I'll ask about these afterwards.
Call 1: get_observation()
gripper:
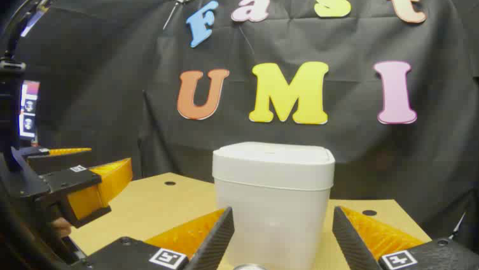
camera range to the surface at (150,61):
45 inches.
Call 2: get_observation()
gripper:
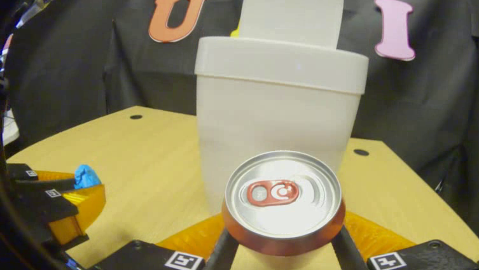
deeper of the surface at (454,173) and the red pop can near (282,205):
The surface at (454,173).
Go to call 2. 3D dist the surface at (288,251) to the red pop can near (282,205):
1 inch.
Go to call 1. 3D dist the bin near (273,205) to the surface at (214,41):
41 inches.
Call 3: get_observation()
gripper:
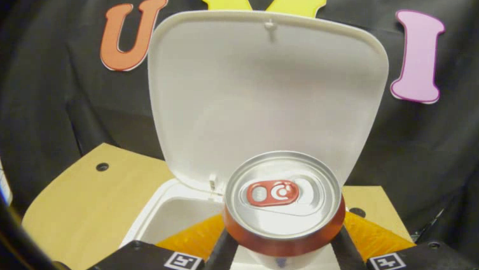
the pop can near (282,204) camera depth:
4 inches.
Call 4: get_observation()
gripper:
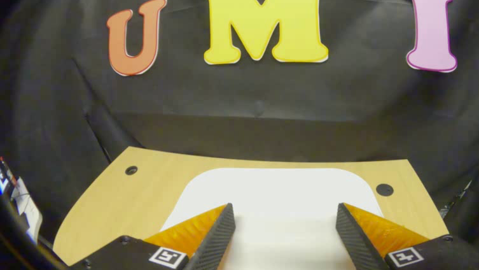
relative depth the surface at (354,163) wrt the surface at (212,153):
-6 inches.
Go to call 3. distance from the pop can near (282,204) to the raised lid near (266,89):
4 inches.
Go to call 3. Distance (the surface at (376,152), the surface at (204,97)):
22 inches.
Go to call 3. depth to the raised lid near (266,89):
6 inches.
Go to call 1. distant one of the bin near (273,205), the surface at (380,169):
The surface at (380,169).
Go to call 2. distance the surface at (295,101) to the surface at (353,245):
6 inches.
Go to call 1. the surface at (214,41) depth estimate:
41 inches.
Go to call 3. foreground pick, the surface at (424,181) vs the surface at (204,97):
The surface at (204,97).
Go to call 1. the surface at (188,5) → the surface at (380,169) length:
65 inches.
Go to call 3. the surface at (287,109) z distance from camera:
6 inches.
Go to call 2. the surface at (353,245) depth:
3 inches.
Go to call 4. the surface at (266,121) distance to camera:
24 inches.
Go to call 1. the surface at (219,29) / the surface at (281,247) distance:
46 inches.
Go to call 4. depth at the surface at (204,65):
22 inches.
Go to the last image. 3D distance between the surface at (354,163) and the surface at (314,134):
8 inches.
